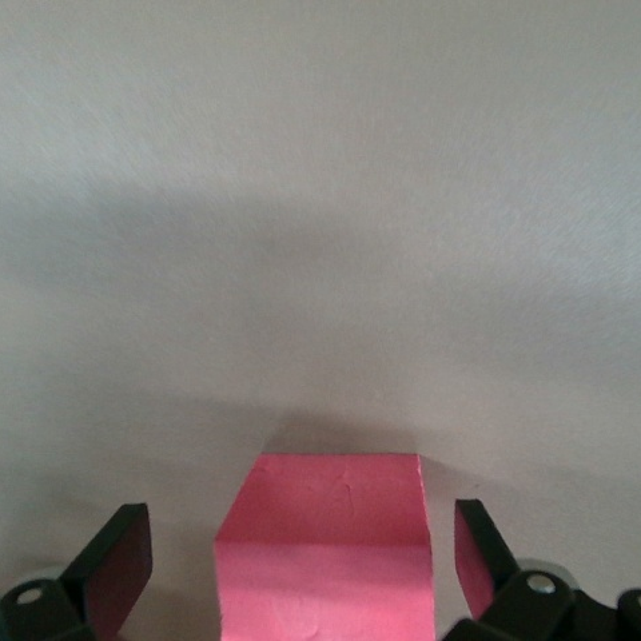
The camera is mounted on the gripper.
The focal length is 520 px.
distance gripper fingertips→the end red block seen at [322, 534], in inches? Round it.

roughly 1 in

